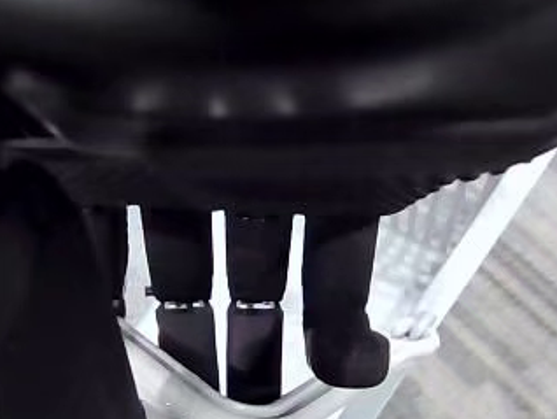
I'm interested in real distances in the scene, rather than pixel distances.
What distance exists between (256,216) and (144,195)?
0.043m

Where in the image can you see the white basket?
(459, 246)

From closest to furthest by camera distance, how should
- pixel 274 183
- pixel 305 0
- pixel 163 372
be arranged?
pixel 305 0, pixel 274 183, pixel 163 372

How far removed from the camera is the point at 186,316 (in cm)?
13.0

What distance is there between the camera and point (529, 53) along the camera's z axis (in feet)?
0.187

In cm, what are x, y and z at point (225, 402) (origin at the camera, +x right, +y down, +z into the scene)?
(-1.2, 4.3, 11.3)

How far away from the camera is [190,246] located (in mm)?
124

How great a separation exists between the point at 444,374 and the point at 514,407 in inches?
3.10

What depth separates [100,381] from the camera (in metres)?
0.062

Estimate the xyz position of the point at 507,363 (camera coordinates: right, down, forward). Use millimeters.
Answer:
(247, 167, 558)

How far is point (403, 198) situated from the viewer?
82 mm

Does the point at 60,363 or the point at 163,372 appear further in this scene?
the point at 163,372

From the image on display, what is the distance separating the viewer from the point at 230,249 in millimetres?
123

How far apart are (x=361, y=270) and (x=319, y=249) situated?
1.1 cm

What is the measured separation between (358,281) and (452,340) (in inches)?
19.80

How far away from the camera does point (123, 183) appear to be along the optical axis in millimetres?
68

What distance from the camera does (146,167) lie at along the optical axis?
0.210 ft

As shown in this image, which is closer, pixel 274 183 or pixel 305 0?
pixel 305 0
